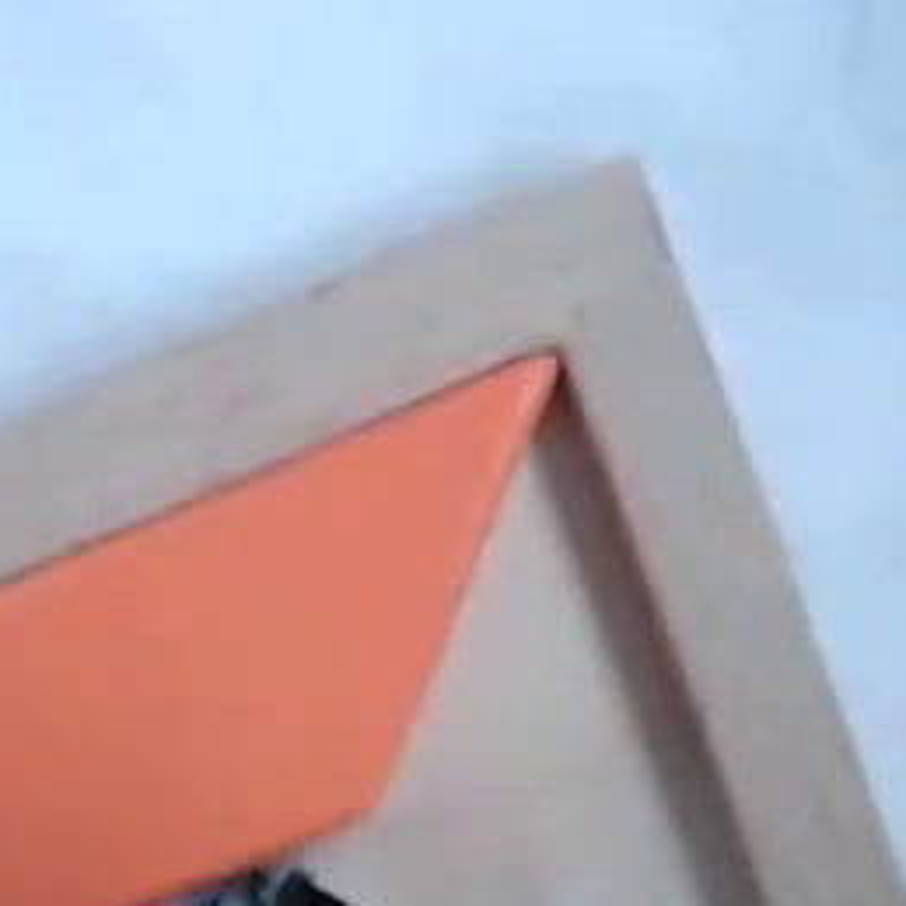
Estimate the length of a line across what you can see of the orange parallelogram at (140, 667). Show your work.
Physical size ~ 2.9 cm
Edges: (89, 546), (229, 874)
Size in the image = sqrt((229 - 89)**2 + (874 - 546)**2) = 357 px
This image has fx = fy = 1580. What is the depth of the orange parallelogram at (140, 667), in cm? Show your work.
Depth = focal length * physical size / size in the image = 1580 * 2.9 / 357 = 12.8 cm
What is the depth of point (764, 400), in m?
0.12
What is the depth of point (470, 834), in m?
0.13
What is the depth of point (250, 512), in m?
0.12
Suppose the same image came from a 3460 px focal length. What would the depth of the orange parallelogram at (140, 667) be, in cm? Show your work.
Depth = focal length * physical size / size in the image = 3460 * 2.9 / 357 = 28.1 cm
